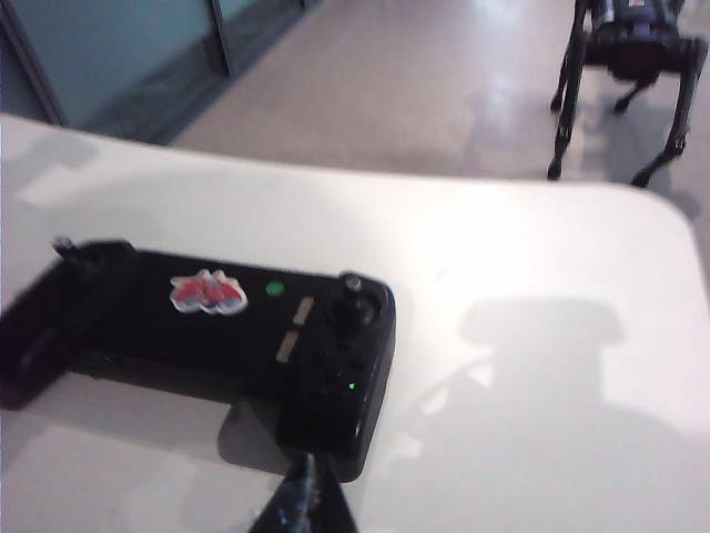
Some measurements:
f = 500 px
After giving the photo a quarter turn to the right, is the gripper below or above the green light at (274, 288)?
below
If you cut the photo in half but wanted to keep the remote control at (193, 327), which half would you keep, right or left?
left
